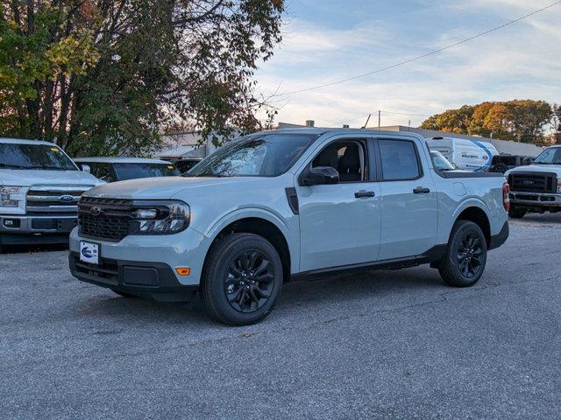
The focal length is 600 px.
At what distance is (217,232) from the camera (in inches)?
199

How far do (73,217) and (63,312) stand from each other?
4.28m

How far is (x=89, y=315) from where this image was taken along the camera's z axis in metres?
5.61

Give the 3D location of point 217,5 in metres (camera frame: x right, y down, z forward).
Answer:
(-1.78, -5.80, 17.03)

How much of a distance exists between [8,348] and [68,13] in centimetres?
1197

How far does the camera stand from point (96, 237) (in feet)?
17.6

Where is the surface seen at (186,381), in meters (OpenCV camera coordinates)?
(-0.62, 1.13, 3.97)

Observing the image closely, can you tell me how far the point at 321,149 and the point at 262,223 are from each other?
3.46ft

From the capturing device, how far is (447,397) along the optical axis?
150 inches

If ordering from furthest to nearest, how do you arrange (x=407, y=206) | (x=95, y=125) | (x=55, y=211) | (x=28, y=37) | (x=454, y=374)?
(x=95, y=125), (x=28, y=37), (x=55, y=211), (x=407, y=206), (x=454, y=374)

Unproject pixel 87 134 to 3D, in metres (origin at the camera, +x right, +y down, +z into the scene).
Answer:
(-5.15, -2.02, 16.02)

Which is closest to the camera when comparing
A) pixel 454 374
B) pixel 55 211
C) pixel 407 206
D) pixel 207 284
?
pixel 454 374

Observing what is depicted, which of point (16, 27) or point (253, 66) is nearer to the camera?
point (16, 27)

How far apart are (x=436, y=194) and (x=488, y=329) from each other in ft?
6.36

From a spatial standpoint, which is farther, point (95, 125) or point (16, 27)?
point (95, 125)

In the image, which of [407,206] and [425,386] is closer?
[425,386]

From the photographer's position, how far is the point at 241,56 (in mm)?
17250

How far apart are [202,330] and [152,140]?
40.0 ft

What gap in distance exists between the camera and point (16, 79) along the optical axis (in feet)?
40.6

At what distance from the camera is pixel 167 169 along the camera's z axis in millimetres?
12047

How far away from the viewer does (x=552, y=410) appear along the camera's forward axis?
144 inches

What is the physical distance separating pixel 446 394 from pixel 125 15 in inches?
570

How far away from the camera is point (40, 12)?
13172 mm
